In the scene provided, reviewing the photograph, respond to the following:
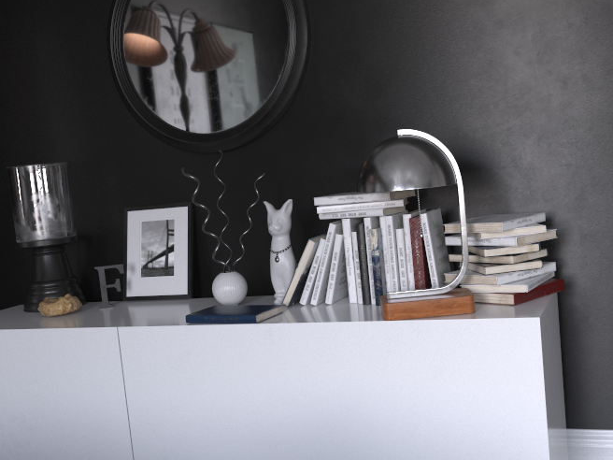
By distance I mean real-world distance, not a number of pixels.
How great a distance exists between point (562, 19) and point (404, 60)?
1.91ft

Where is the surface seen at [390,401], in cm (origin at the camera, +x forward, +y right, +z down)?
(261, 27, 54)

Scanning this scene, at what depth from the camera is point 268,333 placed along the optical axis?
2746 mm

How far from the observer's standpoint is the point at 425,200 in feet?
10.4

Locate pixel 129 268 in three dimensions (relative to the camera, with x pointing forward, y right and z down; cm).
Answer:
(360, -77, 17)

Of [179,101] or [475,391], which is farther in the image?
[179,101]

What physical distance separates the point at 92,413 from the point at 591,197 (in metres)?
1.97

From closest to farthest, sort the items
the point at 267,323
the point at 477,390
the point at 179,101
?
the point at 477,390 → the point at 267,323 → the point at 179,101

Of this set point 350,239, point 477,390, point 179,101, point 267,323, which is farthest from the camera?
point 179,101

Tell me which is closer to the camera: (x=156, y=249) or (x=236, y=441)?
(x=236, y=441)

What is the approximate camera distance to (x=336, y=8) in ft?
10.6

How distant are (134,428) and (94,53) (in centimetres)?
165

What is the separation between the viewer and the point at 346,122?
3.25m

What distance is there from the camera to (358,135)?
3.24m

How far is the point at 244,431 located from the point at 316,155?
1.13 meters

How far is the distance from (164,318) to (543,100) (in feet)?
5.20

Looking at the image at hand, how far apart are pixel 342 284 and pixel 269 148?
2.24ft

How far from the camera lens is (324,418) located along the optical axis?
2703 millimetres

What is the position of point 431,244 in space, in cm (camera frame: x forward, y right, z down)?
(282, 43, 5)

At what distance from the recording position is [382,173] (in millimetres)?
2509

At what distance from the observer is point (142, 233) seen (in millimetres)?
3602

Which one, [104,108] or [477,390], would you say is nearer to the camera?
[477,390]

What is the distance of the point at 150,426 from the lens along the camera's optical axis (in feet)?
9.71
